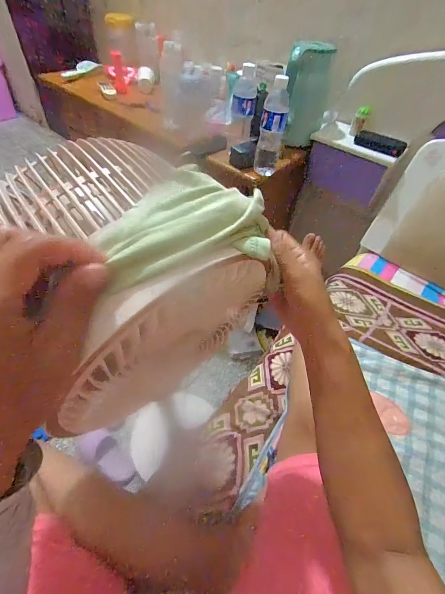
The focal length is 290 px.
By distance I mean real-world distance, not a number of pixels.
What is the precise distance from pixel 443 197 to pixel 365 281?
292 millimetres

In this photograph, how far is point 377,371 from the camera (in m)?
0.664

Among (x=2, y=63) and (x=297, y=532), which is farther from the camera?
(x=2, y=63)

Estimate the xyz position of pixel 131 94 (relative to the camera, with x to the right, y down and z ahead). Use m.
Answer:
(-0.334, -0.739, 1.067)

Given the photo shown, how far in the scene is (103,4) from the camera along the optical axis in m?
1.166

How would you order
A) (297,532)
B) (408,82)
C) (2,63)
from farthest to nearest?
(2,63) → (408,82) → (297,532)

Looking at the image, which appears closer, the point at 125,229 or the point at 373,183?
the point at 125,229

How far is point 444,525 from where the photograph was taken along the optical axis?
446 millimetres

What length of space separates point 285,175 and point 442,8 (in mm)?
540

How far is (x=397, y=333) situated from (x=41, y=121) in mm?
2330

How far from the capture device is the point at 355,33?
2.707 ft

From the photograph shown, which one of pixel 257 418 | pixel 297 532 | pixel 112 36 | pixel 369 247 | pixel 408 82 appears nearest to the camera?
pixel 297 532

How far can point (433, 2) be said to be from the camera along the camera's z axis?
73.5cm

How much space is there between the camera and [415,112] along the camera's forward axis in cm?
74.9

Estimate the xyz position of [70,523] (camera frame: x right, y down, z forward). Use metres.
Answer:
(-0.214, 0.318, 0.410)

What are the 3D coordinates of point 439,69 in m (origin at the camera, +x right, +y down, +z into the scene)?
(0.502, -0.527, 0.676)

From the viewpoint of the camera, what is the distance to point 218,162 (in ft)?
2.741

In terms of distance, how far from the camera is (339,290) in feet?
2.750

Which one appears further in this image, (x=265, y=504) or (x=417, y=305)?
(x=417, y=305)

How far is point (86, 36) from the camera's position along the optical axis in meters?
1.428

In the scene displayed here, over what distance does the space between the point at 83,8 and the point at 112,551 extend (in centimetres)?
200.0

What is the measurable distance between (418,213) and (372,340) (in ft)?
1.383

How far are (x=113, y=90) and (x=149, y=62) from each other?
201mm
